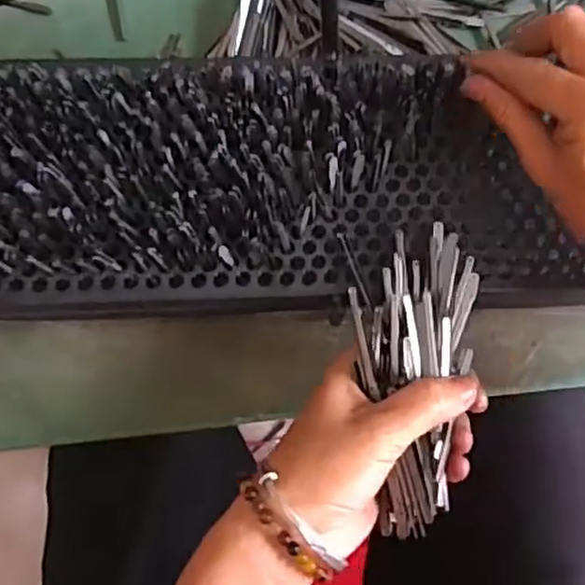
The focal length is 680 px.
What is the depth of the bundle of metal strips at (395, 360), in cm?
33.9
